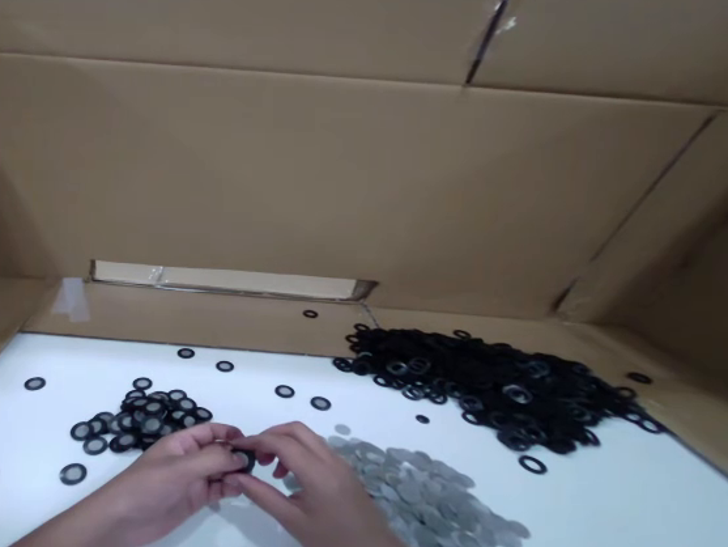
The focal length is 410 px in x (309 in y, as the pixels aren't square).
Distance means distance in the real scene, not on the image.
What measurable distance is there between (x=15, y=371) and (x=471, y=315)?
77.3 centimetres

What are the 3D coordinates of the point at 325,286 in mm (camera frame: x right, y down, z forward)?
(-75, 32, 837)

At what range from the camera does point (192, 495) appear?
310 millimetres

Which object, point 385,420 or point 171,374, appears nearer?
point 171,374

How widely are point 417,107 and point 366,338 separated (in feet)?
1.399

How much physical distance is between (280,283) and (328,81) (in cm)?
45.3

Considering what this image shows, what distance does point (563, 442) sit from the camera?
0.592m

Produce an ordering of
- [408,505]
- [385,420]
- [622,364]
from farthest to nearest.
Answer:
[622,364] > [385,420] > [408,505]

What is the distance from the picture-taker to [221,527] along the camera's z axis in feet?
1.077

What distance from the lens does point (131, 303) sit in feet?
1.955

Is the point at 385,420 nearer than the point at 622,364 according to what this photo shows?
Yes

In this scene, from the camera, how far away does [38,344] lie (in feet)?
1.453

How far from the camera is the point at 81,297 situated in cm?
56.5

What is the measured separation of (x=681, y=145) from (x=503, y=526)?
0.667 metres

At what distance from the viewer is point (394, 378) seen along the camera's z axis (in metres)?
0.608

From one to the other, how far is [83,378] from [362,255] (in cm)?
49.7

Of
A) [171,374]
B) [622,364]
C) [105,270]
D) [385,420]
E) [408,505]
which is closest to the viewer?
[408,505]

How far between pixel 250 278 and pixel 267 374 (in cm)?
31.7

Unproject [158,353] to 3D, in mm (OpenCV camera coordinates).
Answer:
(-269, 148, 509)

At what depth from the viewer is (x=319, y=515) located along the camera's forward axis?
0.965ft

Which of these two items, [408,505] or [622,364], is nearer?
[408,505]

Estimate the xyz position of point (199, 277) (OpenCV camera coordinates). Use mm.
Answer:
(-305, 10, 749)

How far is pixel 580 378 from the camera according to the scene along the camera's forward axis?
0.708 meters
